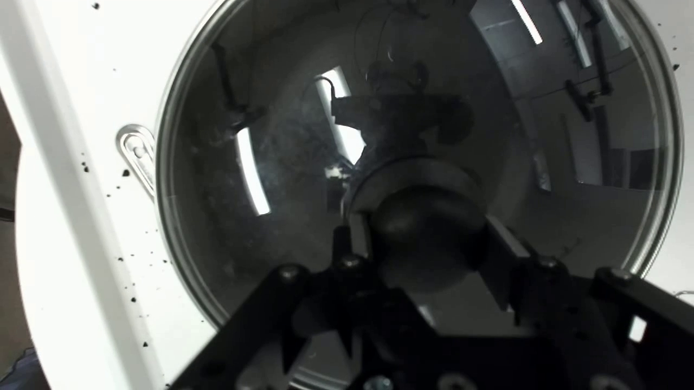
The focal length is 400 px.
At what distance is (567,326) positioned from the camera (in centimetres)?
9.1

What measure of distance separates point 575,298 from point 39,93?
0.38 metres

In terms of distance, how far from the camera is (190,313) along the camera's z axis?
38.0 centimetres

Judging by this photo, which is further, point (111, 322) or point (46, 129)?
point (111, 322)

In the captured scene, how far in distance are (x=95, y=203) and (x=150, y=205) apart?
0.153 feet

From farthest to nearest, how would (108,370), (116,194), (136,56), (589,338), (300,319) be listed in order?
(108,370)
(116,194)
(136,56)
(300,319)
(589,338)

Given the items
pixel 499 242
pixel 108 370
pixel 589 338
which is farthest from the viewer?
pixel 108 370

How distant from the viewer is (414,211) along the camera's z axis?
0.491ft

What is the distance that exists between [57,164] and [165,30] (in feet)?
0.46

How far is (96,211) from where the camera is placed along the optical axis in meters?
0.35

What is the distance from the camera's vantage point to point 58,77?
0.31 meters

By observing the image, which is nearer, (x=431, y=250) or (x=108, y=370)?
(x=431, y=250)

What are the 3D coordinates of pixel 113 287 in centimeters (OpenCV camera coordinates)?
(-21.5, 8.4, 36.5)

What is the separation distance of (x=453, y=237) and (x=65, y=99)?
32.9 cm

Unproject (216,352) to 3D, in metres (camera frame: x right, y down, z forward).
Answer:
(-0.029, 0.034, 0.087)

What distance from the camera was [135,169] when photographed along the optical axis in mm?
335

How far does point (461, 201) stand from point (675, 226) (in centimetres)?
28.0

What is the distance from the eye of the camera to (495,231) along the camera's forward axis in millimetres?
152

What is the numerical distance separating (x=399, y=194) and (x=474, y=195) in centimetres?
3.3

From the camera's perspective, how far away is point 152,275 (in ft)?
1.21

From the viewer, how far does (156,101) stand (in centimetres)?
31.7

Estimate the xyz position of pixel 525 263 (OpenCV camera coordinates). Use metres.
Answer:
(0.058, 0.022, 0.130)

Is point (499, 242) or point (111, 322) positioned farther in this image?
point (111, 322)
